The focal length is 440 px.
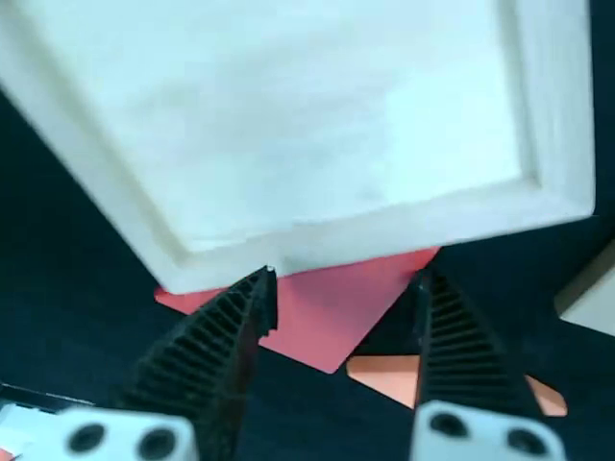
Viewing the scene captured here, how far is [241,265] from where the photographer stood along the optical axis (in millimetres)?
143

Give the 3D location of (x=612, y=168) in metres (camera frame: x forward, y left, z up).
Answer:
(0.106, -0.076, 0.013)

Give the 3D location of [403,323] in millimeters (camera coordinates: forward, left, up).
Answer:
(155, -36, -35)

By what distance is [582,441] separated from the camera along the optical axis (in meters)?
0.18

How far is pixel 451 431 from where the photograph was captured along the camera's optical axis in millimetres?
77

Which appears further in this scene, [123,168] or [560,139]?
[123,168]

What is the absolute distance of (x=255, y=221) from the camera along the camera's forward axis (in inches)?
5.26

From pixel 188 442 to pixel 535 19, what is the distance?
0.10 metres

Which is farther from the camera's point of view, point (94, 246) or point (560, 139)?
point (94, 246)

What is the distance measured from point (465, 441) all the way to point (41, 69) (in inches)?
4.93

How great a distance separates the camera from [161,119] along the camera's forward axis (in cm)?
11.6

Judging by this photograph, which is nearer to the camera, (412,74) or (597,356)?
(412,74)

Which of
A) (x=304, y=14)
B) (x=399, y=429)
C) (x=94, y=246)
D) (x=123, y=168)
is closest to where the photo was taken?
(x=304, y=14)

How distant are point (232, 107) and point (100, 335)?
0.13 m

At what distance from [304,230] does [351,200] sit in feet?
0.06

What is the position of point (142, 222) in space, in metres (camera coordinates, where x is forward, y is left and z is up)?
(0.137, 0.050, 0.000)

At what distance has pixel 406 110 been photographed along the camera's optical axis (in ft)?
0.34

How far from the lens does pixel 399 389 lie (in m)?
0.17

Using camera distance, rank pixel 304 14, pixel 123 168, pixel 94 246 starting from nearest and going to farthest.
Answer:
pixel 304 14 → pixel 123 168 → pixel 94 246

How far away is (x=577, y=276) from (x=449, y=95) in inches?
2.77

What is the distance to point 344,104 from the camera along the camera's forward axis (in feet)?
0.35

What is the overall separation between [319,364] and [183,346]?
85 mm

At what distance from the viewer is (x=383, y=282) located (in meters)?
0.14
